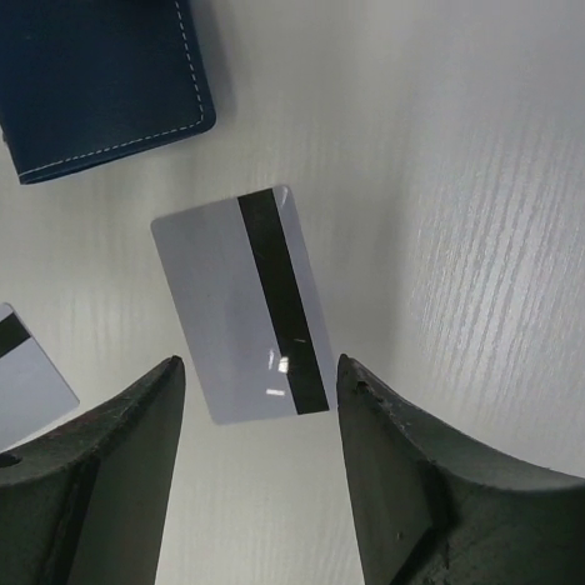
Q1. Does the left side of the frame lie nearer to the card holder located at (93, 81) than the right side does?
A1. yes

Q2. Which way should the card holder located at (93, 81) be pushed to move it toward the middle of the photo, right or left?
A2. right

